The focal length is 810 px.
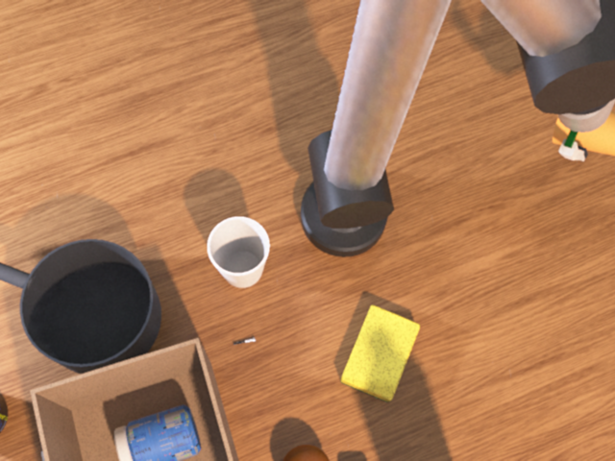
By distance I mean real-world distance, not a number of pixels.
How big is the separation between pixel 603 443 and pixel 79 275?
2.512 ft

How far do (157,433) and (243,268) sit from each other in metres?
0.265

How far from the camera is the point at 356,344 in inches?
43.42

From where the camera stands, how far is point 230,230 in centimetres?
110.5

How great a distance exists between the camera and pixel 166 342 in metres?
1.128

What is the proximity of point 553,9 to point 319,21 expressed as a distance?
0.701 metres

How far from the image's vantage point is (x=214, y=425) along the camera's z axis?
1.089m

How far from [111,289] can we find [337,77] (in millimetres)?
477

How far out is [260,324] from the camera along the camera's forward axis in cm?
114.0

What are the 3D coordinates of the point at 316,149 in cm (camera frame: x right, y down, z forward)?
(1.2, -10.5, 104.2)

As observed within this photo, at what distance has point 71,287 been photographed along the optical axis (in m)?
1.147

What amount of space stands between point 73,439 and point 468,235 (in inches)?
24.35

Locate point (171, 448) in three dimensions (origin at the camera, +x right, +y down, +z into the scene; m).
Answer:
(-0.171, 0.274, 1.019)

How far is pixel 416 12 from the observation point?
652mm

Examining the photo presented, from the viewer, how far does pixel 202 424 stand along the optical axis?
3.574 ft

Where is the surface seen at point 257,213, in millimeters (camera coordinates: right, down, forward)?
(-75, -25, 1195)

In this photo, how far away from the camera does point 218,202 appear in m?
1.200
